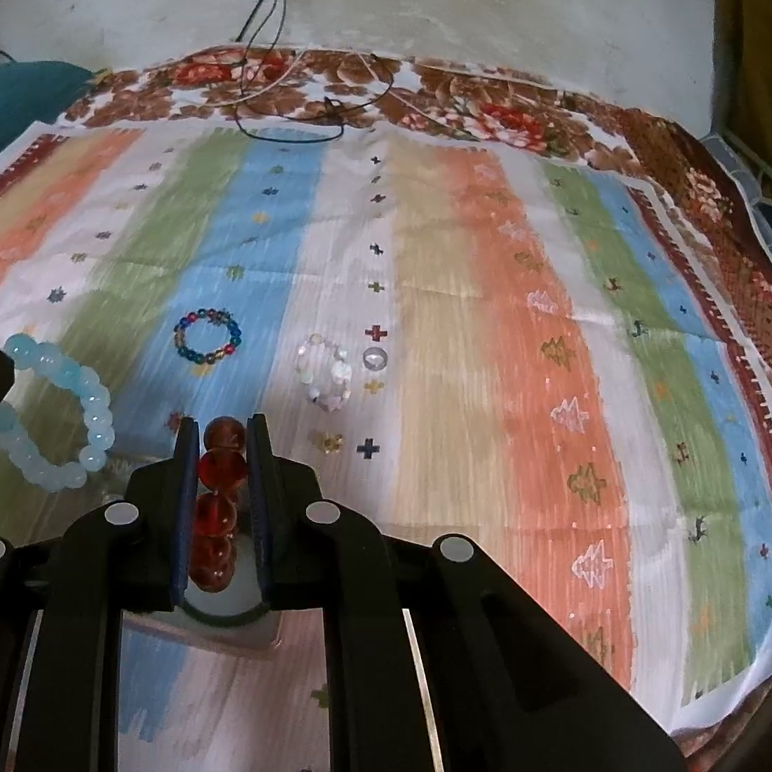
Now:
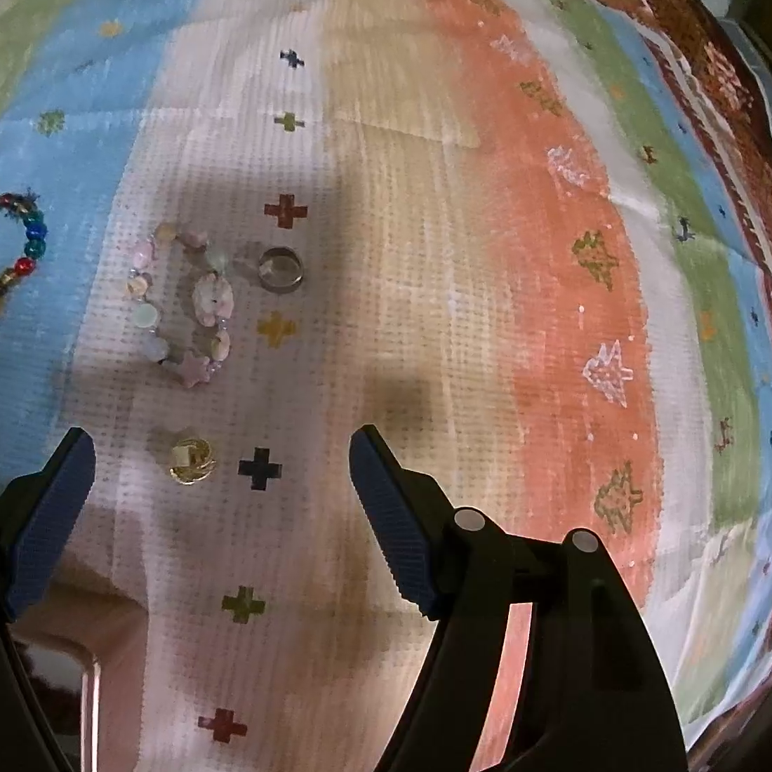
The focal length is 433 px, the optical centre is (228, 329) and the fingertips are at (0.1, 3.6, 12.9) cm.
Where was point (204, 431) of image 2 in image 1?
[337, 431]
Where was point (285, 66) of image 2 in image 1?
[372, 254]
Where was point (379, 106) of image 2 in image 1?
[425, 278]
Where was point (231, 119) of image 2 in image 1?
[344, 284]
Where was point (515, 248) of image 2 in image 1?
[502, 351]
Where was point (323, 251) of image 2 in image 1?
[396, 352]
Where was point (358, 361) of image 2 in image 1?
[415, 404]
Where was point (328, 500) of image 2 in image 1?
[404, 466]
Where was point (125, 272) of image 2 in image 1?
[292, 357]
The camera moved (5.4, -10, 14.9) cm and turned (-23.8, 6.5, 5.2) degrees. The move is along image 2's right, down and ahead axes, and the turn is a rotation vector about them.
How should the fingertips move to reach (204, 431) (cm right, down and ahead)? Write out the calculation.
Same point in image 1: (337, 431)
Lens distortion: small
With the camera's turn undone = (337, 431) rotated by (23.8, -6.5, -5.2) degrees = (285, 240)
Disparity in y = 240 - 431 = -191 px
Pixels from centre = 240 - 329 = -89 px
Depth = (focal length * move down - pixels from centre * move ahead) / disparity = (433 * (-10) - (-89) * 14.9) / (-191) = (-4330 - (-1326.1)) / (-191) = -3003.9 / (-191) = 15.7 cm
Right of the camera = (x - centre x) * depth / focal length = (204 - 228) * 15.7 / 433 = -0.9 cm
Down from the camera = (y - centre y) * depth / focal length = (431 - 329) * 15.7 / 433 = 3.7 cm
Offset = (right, down, depth) - fingertips = (-0.9, 3.7, 15.7) - (0.1, 3.6, 12.9) = (-1.0, 0.1, 2.8) cm
Between the fingers? no
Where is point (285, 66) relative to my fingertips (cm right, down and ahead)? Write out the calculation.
Same point in image 1: (372, 254)
Lens distortion: too large to triangulate
Depth by eye ~ 22.9 cm
Right of the camera ~ 3.5 cm
Down from the camera ~ -16.1 cm
Offset = (right, down, depth) - fingertips = (3.5, -16.1, 22.9) - (0.1, 3.6, 12.9) = (3.4, -19.7, 10.0) cm
Between the fingers? no
